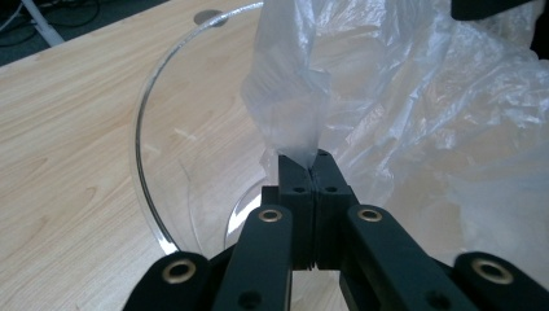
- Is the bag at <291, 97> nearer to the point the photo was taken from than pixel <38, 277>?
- yes
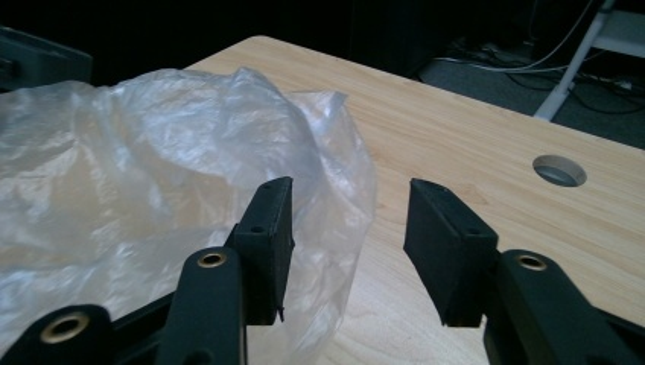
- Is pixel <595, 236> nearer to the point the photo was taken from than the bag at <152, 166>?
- no
